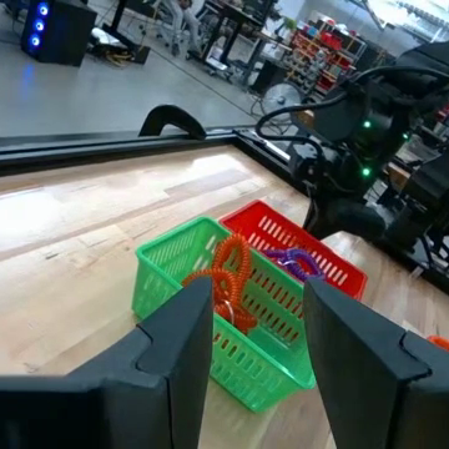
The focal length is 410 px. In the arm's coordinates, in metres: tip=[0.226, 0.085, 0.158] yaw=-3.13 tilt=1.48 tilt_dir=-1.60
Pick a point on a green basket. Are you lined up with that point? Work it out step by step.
Green basket: at (261, 369)
Going straight down, the gripper lands: below the picture
Offset right in the picture ~ 0.069 m
Offset up in the picture ~ 0.107 m
Picture right, in the arm's axes = (cos(yaw), sin(yaw)) = (cos(-3.13), sin(-3.13)) = (-1.000, -0.012)
Picture up, in the arm's axes = (-sin(yaw), cos(yaw)) = (0.012, -1.000)
Move = offset right * picture right + offset up * picture up = 0.069 * (-1.000, -0.012) + 0.107 * (0.012, -1.000) = (-0.068, -0.108) m
New position = tip + move = (0.226, 0.085) + (-0.068, -0.108) = (0.158, -0.023) m
Distance to move = sqrt((-0.068)**2 + (-0.108)**2) = 0.128 m
Lined up (within 0.02 m)? 0.128 >= 0.02, so no
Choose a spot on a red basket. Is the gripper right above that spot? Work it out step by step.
Red basket: at (272, 232)
Going straight down, the gripper lands: below the picture
Offset right in the picture ~ 0.096 m
Offset up in the picture ~ 0.323 m
Picture right, in the arm's axes = (cos(yaw), sin(yaw)) = (cos(-3.13), sin(-3.13)) = (-1.000, -0.012)
Picture up, in the arm's axes = (-sin(yaw), cos(yaw)) = (0.012, -1.000)
Move = offset right * picture right + offset up * picture up = 0.096 * (-1.000, -0.012) + 0.323 * (0.012, -1.000) = (-0.092, -0.324) m
New position = tip + move = (0.226, 0.085) + (-0.092, -0.324) = (0.134, -0.239) m
Distance to move = sqrt((-0.092)**2 + (-0.324)**2) = 0.337 m
Lined up (within 0.02 m)? 0.337 >= 0.02, so no
